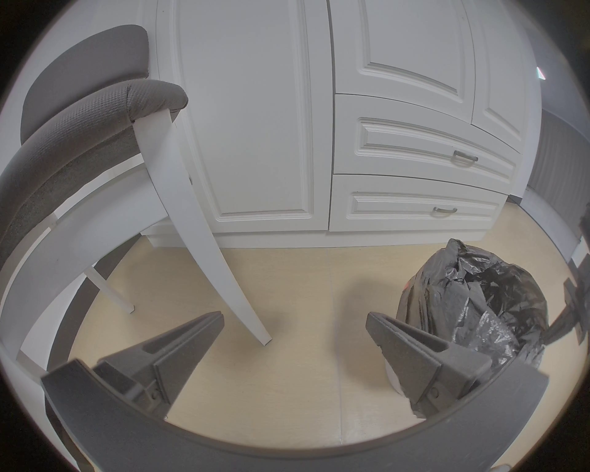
1. How far would I have to move to get from the spot at column 306, row 214 to the spot at column 161, row 288 in a straight line (inches)?
around 21.8 inches
2. How far would I have to move to get from the spot at column 361, row 197 to the spot at column 202, row 216 in a straight line (inches)?
around 15.7 inches
3. How far would I have to move to get from the spot at column 420, row 182 to the spot at column 298, row 368 in a straight line (inches)?
around 21.9 inches
